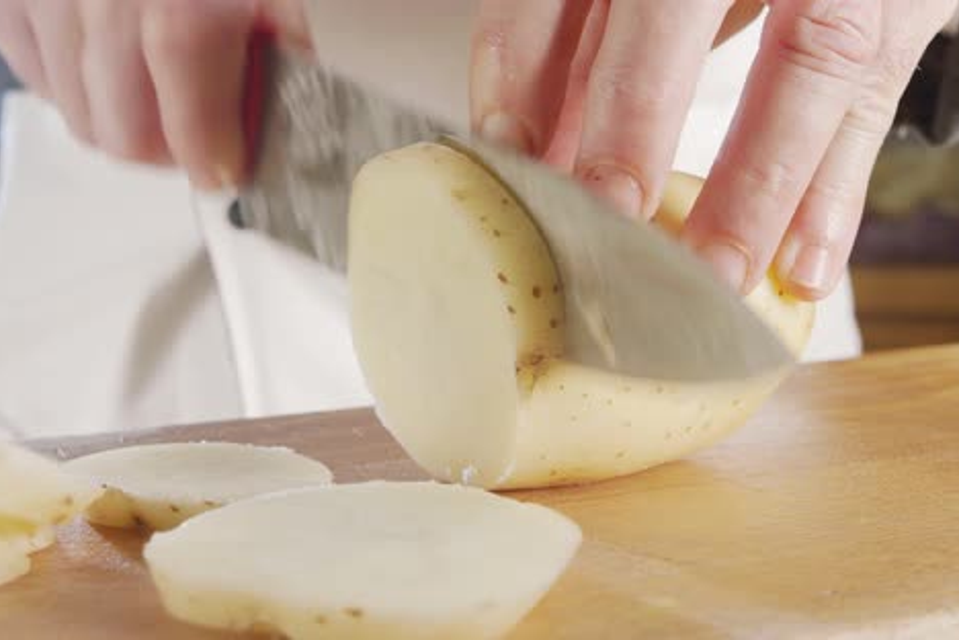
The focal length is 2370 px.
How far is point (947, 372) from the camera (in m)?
0.64
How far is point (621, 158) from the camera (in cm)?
48.6
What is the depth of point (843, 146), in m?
0.53
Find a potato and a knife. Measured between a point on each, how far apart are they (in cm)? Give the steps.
Potato: at (509, 337), depth ≈ 50.2 cm
Knife: at (580, 230), depth ≈ 49.0 cm
Difference in the image plane ≈ 2.6 cm
Depth difference = 50.2 - 49.0 = 1.2 cm
Total distance = sqrt(difference in the image plane^2 + depth difference^2) = sqrt(2.6^2 + 1.2^2) = 2.9 cm
